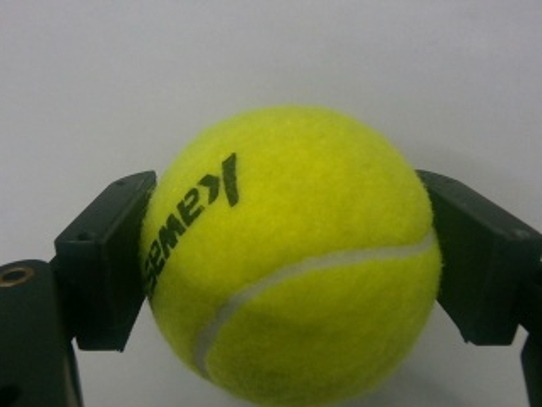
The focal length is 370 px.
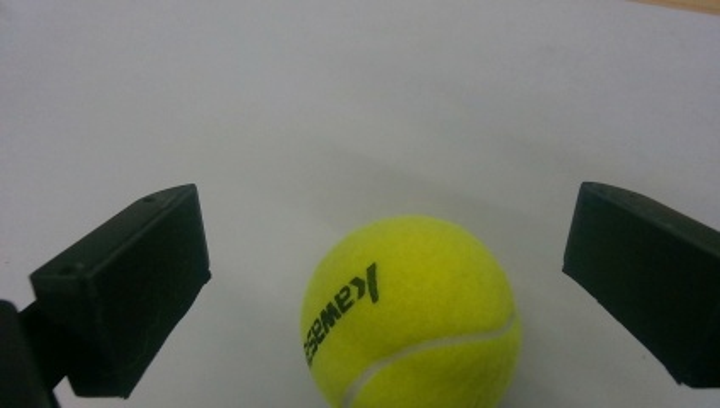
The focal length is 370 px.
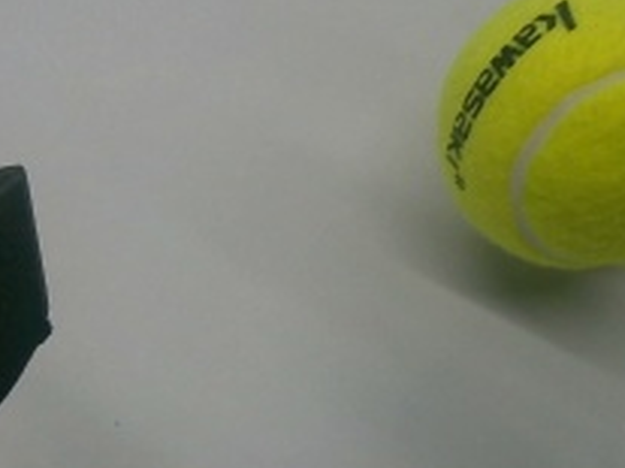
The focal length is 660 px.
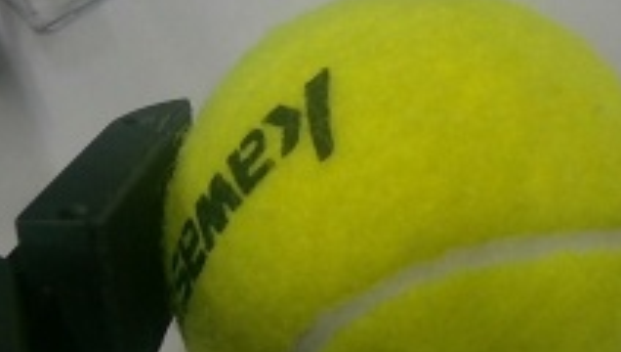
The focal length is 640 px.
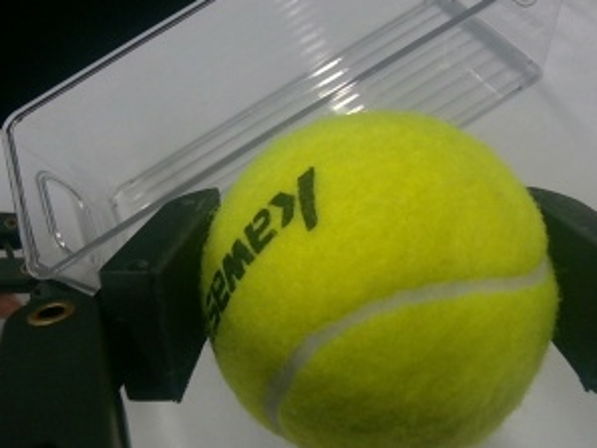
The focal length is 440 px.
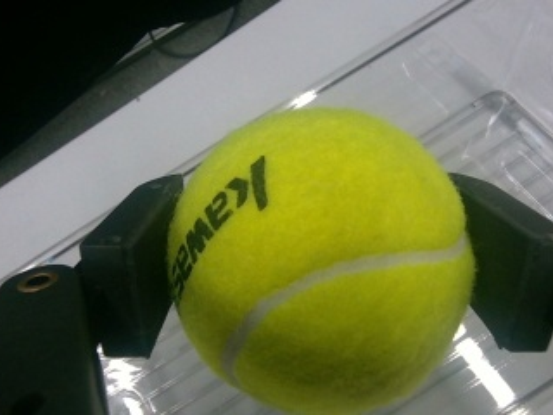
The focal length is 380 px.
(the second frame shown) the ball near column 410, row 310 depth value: 87 millimetres.
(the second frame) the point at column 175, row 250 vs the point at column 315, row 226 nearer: The point at column 175, row 250.
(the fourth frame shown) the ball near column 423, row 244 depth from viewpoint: 61 millimetres.
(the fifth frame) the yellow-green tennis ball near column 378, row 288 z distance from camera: 61 millimetres.
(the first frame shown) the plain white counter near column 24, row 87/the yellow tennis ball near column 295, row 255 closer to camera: The yellow tennis ball.
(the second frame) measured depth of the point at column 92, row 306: 55 millimetres.
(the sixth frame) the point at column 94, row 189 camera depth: 218 millimetres.
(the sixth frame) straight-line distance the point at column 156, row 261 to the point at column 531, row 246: 75 millimetres.
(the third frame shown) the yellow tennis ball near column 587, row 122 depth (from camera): 124 millimetres.
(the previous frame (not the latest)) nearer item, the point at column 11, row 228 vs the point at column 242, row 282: The point at column 242, row 282.
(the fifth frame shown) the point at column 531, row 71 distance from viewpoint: 232 millimetres.
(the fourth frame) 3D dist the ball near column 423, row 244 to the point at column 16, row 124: 224 millimetres.
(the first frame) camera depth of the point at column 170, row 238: 71 millimetres.
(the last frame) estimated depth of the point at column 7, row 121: 1049 millimetres.
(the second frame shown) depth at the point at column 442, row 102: 182 millimetres.
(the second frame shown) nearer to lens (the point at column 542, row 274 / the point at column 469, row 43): The point at column 542, row 274.
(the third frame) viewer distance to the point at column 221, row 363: 181 millimetres.
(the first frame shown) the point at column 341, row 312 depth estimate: 64 millimetres.
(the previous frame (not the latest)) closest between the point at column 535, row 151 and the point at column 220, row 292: The point at column 220, row 292.
